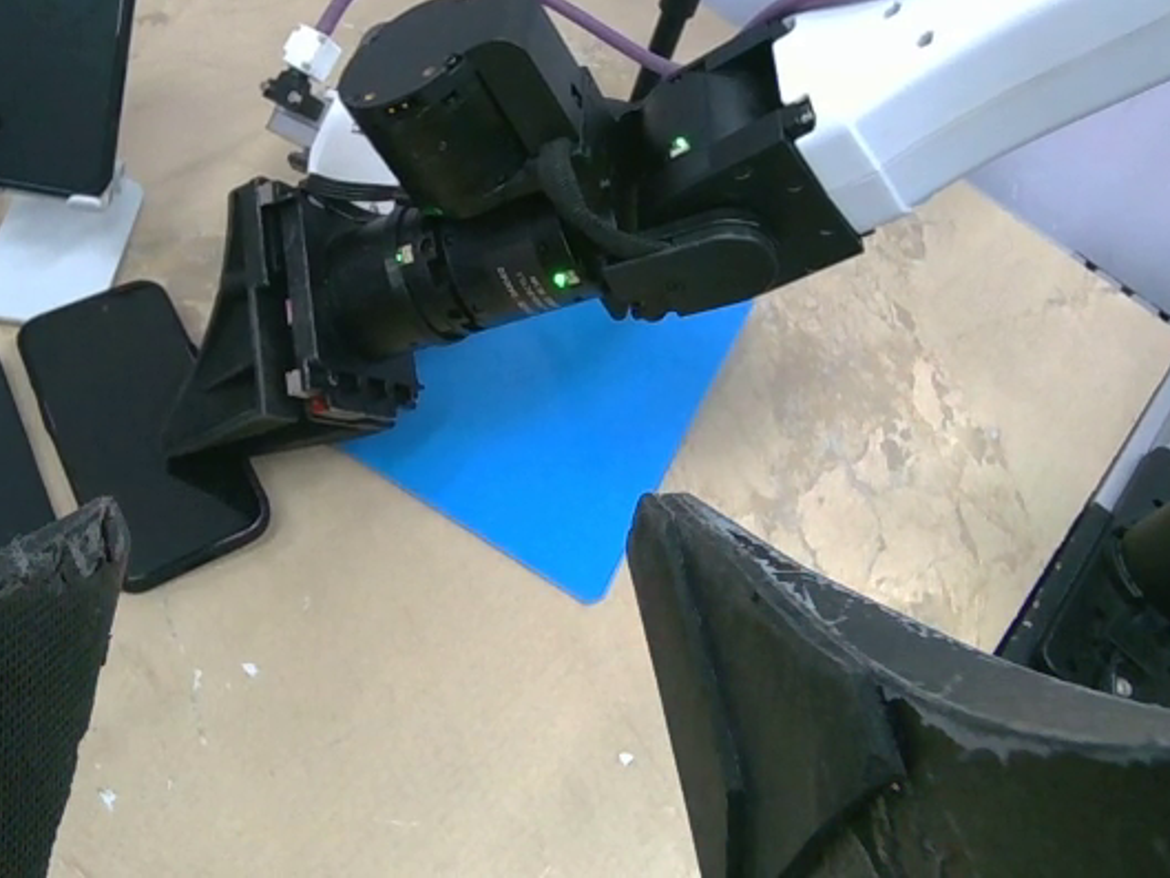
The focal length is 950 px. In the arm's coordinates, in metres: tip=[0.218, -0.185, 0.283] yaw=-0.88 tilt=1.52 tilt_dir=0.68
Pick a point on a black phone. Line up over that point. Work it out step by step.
Black phone: at (105, 348)
Spot straight below the gripper: (303, 875)
Offset right in the image ≈ -0.120 m
Offset up in the image ≈ 0.225 m
Image right, in the arm's axes = (cos(yaw), sin(yaw)) = (cos(-0.88), sin(-0.88)) = (0.637, -0.771)
Image up, in the arm's axes = (-sin(yaw), cos(yaw)) = (0.771, 0.637)
Move = offset right * image right + offset up * image up = -0.120 * (0.637, -0.771) + 0.225 * (0.771, 0.637) = (0.097, 0.236) m
New position = tip + move = (0.218, -0.185) + (0.097, 0.236) = (0.315, 0.051) m
Length of the move = sqrt(0.097^2 + 0.236^2) = 0.255 m
Lined up before moving (within 0.02 m)? 0.255 >= 0.02, so no
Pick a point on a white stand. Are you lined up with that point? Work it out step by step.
White stand: at (58, 246)
Spot straight below the gripper: (303, 875)
Offset right in the image ≈ -0.158 m
Offset up in the image ≈ 0.290 m
Image right, in the arm's axes = (cos(yaw), sin(yaw)) = (cos(-0.88), sin(-0.88)) = (0.637, -0.771)
Image up, in the arm's axes = (-sin(yaw), cos(yaw)) = (0.771, 0.637)
Move = offset right * image right + offset up * image up = -0.158 * (0.637, -0.771) + 0.290 * (0.771, 0.637) = (0.123, 0.307) m
New position = tip + move = (0.218, -0.185) + (0.123, 0.307) = (0.341, 0.122) m
Length of the move = sqrt(0.123^2 + 0.307^2) = 0.331 m
Lined up (within 0.02 m)? 0.331 >= 0.02, so no
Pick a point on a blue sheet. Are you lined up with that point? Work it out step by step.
Blue sheet: at (534, 445)
Spot straight below the gripper: (303, 875)
Offset right in the image ≈ 0.099 m
Offset up in the image ≈ 0.201 m
Image right, in the arm's axes = (cos(yaw), sin(yaw)) = (cos(-0.88), sin(-0.88)) = (0.637, -0.771)
Image up, in the arm's axes = (-sin(yaw), cos(yaw)) = (0.771, 0.637)
Move = offset right * image right + offset up * image up = 0.099 * (0.637, -0.771) + 0.201 * (0.771, 0.637) = (0.218, 0.052) m
New position = tip + move = (0.218, -0.185) + (0.218, 0.052) = (0.436, -0.133) m
Length of the move = sqrt(0.218^2 + 0.052^2) = 0.224 m
Lined up (within 0.02 m)? 0.224 >= 0.02, so no
